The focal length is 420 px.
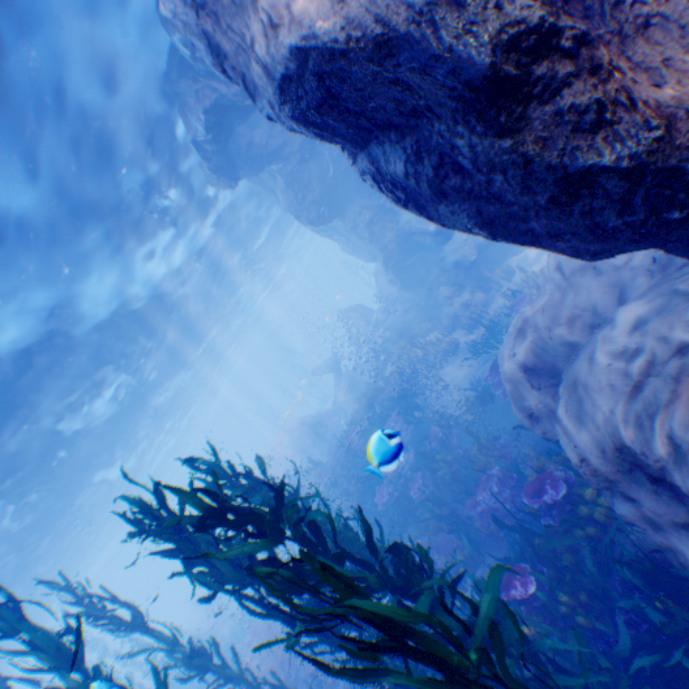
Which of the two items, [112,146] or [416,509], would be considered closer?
[112,146]

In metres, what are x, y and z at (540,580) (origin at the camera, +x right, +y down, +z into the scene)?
(2.95, 3.53, 6.14)

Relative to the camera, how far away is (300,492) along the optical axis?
1905 cm

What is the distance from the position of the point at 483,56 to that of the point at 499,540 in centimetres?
1018

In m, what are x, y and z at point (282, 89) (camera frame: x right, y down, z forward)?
(-0.51, -2.11, 3.50)

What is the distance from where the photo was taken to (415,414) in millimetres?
16517

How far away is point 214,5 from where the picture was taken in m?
4.54

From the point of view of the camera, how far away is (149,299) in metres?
18.1

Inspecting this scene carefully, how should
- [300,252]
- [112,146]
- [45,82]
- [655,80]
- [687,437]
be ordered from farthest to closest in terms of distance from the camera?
1. [300,252]
2. [112,146]
3. [45,82]
4. [687,437]
5. [655,80]

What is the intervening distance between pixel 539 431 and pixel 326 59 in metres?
6.49

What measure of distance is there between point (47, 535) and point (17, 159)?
23.8 metres

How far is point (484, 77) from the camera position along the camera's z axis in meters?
2.60

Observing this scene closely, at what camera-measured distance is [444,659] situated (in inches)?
102

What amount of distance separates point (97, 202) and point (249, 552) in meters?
11.2

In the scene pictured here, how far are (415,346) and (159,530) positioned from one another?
16376 mm

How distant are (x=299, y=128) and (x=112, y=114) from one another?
846 cm

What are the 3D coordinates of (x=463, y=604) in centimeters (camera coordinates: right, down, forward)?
(191, 415, 654)

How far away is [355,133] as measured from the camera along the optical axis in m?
4.05

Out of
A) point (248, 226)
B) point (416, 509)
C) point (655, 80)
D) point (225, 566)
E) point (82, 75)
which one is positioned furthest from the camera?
point (248, 226)

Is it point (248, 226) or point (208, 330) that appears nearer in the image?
point (248, 226)

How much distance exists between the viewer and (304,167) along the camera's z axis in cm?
1766

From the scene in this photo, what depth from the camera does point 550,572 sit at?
6651 millimetres

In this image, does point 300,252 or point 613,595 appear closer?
point 613,595
